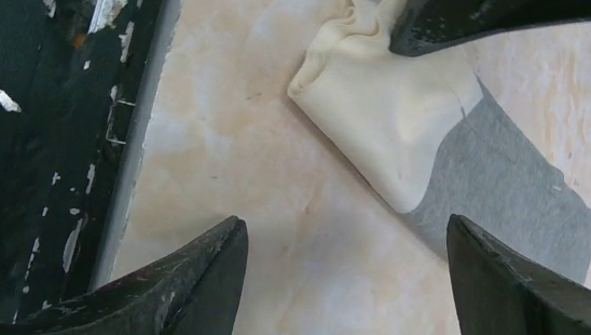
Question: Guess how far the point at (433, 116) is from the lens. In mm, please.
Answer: 198 mm

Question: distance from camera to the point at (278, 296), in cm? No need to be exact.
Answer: 17 cm

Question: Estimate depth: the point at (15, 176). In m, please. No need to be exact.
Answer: 0.12 m

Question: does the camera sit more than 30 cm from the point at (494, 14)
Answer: nope

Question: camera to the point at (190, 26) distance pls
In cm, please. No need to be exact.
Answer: 15 cm

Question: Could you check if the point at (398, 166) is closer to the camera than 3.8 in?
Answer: nope

